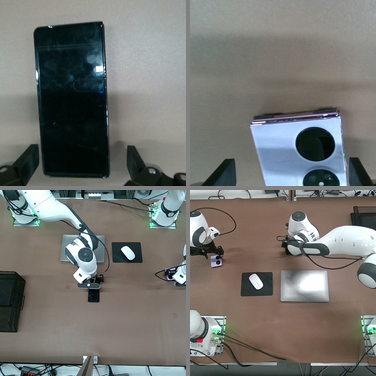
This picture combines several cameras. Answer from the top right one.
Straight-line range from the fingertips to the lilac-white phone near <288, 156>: 6 millimetres.
